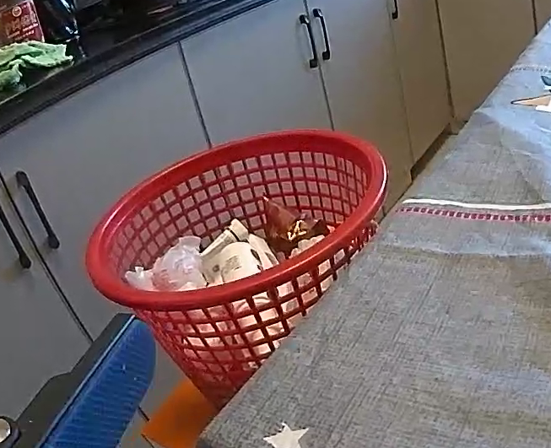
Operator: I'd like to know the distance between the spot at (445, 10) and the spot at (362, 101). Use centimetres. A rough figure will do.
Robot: 61 cm
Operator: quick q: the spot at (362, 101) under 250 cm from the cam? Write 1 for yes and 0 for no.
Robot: 1
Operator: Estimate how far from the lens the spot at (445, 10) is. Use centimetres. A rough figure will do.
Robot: 164 cm
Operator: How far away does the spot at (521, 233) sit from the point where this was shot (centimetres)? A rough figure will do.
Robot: 24 cm
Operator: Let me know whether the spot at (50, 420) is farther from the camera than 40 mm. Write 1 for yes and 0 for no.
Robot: 1
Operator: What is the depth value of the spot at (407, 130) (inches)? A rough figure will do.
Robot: 64 in
